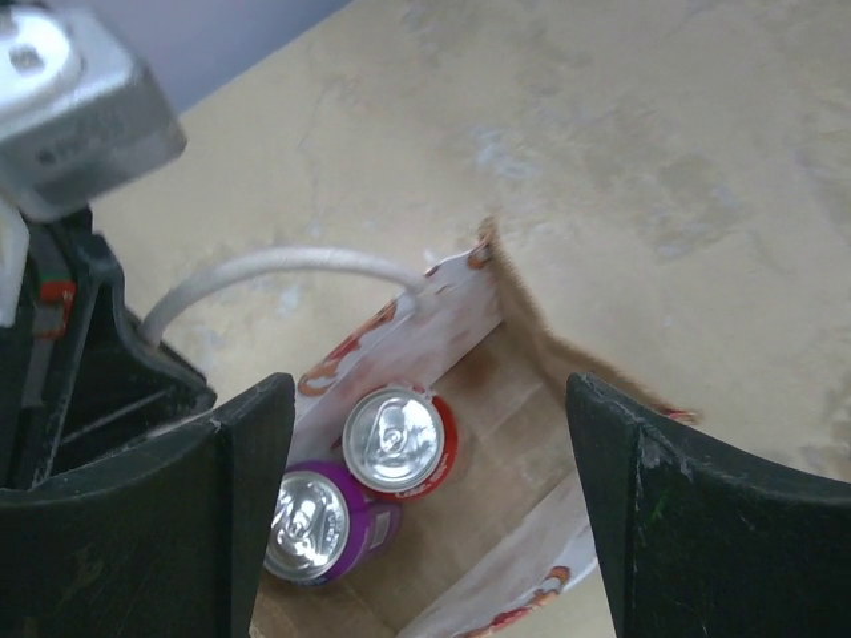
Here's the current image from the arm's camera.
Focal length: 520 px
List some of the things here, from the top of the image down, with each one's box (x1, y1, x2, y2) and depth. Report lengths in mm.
open cardboard box: [253, 221, 683, 638], 357 mm
red soda can: [342, 385, 459, 501], 273 mm
purple soda can: [265, 461, 402, 586], 269 mm

